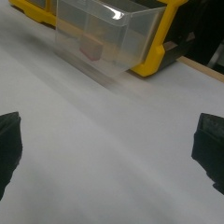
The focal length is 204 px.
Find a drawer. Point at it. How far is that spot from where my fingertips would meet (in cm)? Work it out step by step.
Where the fingertips would meet: pixel (102, 123), depth: about 11.2 cm
Drawer: pixel (113, 32), depth: about 22.5 cm
Ahead = object depth - fingertip depth = 22.5 - 11.2 = 11.3 cm
Right of the fingertips: about 2.1 cm
Down from the fingertips: about -9.5 cm
Distance = sqrt(ahead^2 + right^2 + down^2) = sqrt(11.3^2 + 2.1^2 + (-9.5)^2) = 14.9 cm
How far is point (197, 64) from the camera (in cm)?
43.3
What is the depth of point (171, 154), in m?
0.208
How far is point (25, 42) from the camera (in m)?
0.347
